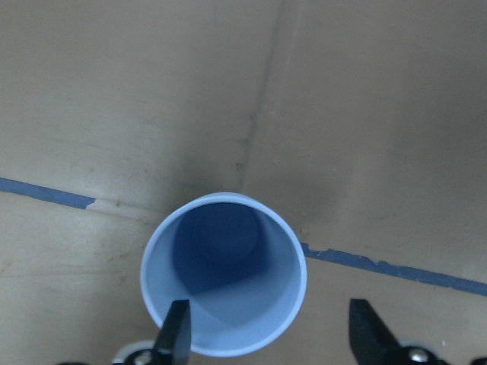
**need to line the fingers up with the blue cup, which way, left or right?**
left

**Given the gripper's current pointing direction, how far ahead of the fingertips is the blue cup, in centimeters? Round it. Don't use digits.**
eleven centimetres

